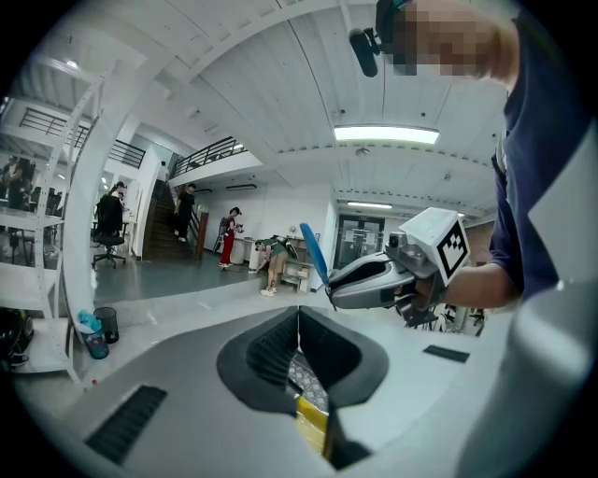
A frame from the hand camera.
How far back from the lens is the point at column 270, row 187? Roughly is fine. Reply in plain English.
From where the picture was taken, the point at column 270, row 187 is about 3.9 m away.
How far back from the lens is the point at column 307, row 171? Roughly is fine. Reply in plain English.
From where the picture was taken, the point at column 307, row 171 is about 3.1 m away.
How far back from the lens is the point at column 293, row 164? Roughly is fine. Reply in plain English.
From where the picture was taken, the point at column 293, row 164 is about 2.9 m away.
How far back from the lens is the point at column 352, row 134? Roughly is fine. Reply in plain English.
From where the picture was taken, the point at column 352, row 134 is about 1.3 m away.
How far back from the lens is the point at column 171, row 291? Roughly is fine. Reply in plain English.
From where the picture was taken, the point at column 171, row 291 is about 1.3 m away.
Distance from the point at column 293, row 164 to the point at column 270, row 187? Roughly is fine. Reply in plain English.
The point at column 270, row 187 and the point at column 293, row 164 are 1.3 m apart.
